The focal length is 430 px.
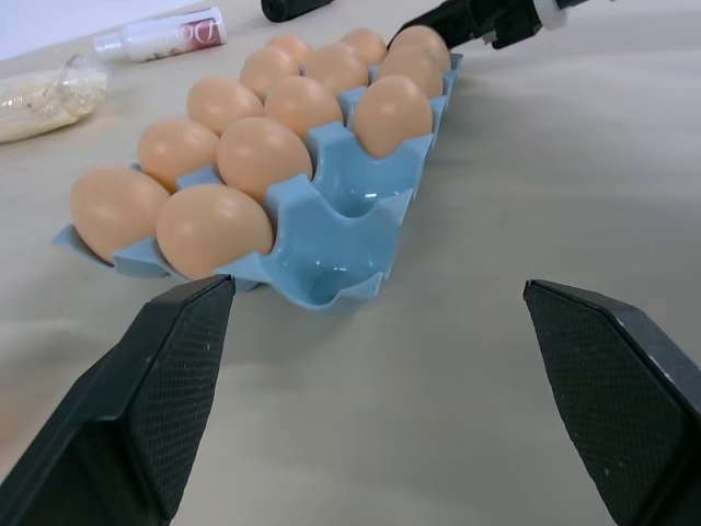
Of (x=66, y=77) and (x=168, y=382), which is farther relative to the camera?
(x=66, y=77)

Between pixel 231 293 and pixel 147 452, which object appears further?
pixel 231 293

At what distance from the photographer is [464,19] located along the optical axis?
28.8 centimetres

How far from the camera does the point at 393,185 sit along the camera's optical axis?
0.675 ft

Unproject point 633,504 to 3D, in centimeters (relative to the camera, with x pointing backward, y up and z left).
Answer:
(-6.6, -3.7, -4.4)

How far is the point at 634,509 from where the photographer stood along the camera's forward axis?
0.216 feet

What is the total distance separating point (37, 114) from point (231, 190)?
321 mm

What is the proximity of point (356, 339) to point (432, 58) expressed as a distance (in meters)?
0.176

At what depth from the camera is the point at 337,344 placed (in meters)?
0.171

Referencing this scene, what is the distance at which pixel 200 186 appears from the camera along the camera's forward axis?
0.547 ft

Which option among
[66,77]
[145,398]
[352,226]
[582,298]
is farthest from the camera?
[66,77]

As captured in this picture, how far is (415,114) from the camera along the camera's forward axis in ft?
0.698

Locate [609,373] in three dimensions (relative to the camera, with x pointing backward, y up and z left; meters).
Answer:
(-0.071, -0.018, -0.043)

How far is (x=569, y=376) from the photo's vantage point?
0.084m

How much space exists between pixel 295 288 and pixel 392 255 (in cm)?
4.0

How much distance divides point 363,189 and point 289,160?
4.1 cm

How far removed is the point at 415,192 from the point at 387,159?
1.19 inches

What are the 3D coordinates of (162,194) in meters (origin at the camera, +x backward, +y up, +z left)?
(-0.190, 0.030, 0.082)

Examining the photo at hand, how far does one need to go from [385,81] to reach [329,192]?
66 mm

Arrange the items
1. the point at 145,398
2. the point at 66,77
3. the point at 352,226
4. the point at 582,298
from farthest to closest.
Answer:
the point at 66,77
the point at 352,226
the point at 582,298
the point at 145,398

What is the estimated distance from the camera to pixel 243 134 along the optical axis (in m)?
0.188

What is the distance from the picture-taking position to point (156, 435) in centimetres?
6.4

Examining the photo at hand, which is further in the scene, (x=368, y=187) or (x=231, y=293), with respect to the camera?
(x=368, y=187)
